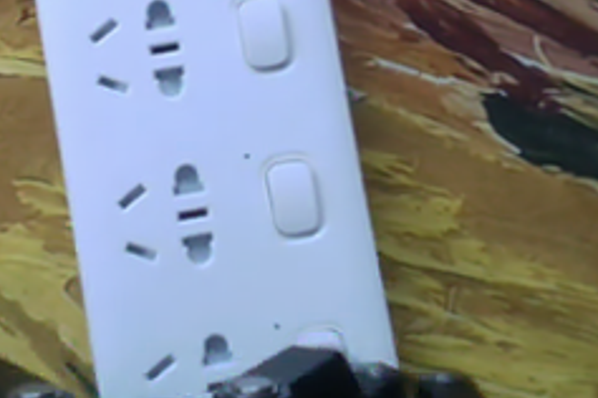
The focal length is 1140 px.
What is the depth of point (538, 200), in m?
0.31
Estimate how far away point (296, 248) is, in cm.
27.6
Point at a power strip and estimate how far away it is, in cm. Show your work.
Position in the image: (198, 94)
Endpoints: (54, 100), (337, 49)
Span in pixels = sqrt((337 - 54)**2 + (100 - 49)**2) = 288 px
Physical span ~ 7.1 cm
Distance from the camera = focal length * physical span / span in pixels = 1140 * 7.1 / 288 = 28.1 cm
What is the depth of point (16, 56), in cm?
30.7
